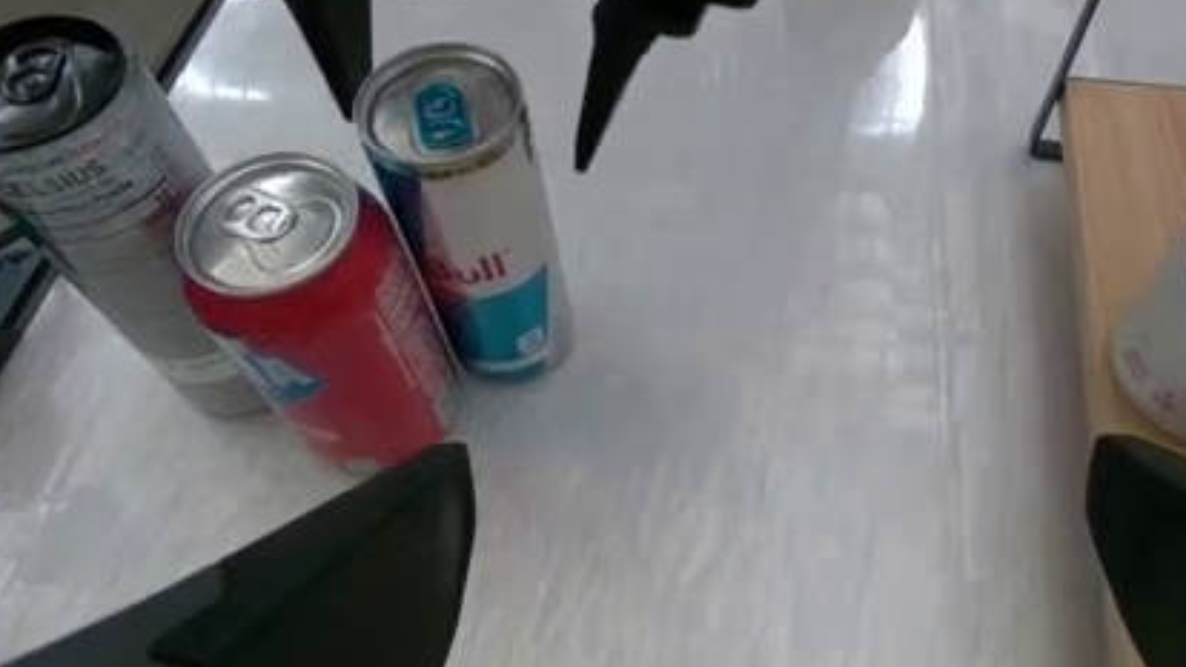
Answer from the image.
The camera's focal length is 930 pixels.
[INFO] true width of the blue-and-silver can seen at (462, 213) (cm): 5
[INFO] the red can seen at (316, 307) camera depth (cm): 26
